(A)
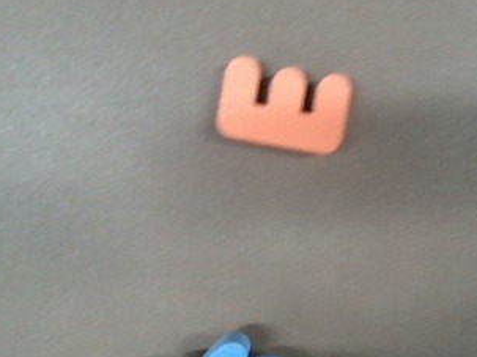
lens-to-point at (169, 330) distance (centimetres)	17
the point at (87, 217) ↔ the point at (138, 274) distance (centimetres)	2
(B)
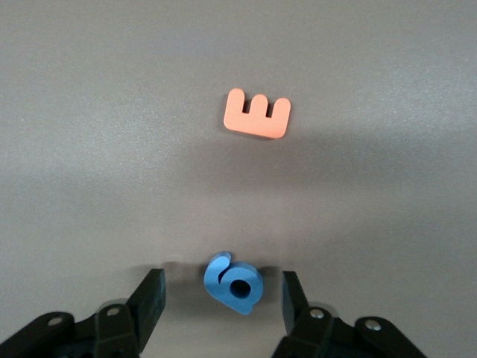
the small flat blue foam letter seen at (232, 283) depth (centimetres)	16
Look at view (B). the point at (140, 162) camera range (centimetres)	16
